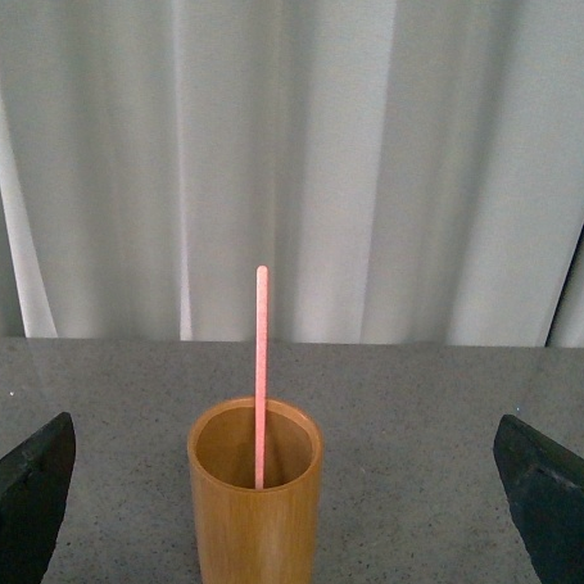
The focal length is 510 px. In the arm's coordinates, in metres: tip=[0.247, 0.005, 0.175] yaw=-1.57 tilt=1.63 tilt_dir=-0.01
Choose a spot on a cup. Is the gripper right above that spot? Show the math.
Cup: pixel (256, 534)
Going straight down, the gripper lands: below the image
Offset right in the image ≈ 0.000 m
Offset up in the image ≈ 0.127 m
Image right, in the arm's axes = (cos(yaw), sin(yaw)) = (cos(-1.57), sin(-1.57)) = (0.001, -1.000)
Image up, in the arm's axes = (-sin(yaw), cos(yaw)) = (1.000, 0.001)
Move = offset right × image right + offset up × image up = 0.000 × (0.001, -1.000) + 0.127 × (1.000, 0.001) = (0.127, 0.000) m
Target = tip + move = (0.247, 0.005) + (0.127, 0.000) = (0.374, 0.005) m
Length of the move = √(0.127² + 0.000²) = 0.127 m
Lined up (within 0.02 m)? 0.127 ≥ 0.02, so no
